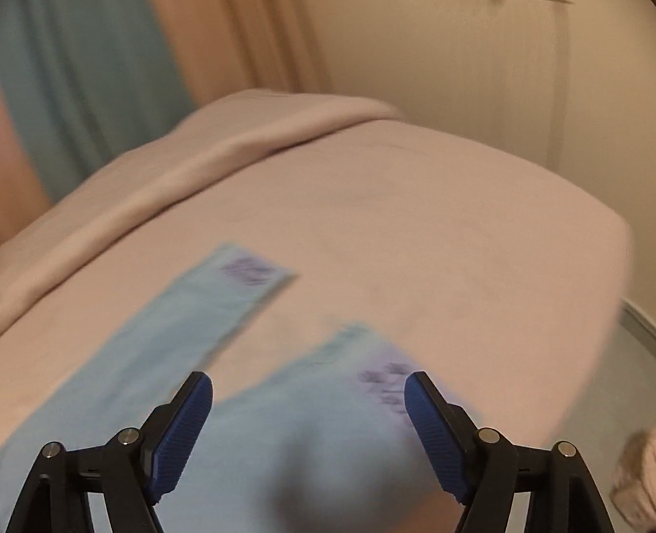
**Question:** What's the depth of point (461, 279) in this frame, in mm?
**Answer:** I'd say 264 mm.

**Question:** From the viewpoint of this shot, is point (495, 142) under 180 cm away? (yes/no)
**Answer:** Yes

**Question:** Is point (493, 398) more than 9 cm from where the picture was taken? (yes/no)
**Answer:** Yes

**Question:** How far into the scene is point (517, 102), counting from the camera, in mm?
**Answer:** I'd estimate 728 mm.

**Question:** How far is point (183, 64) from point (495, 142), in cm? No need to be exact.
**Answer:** ~138 cm

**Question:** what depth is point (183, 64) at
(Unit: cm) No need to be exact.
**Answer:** Roughly 109 cm.

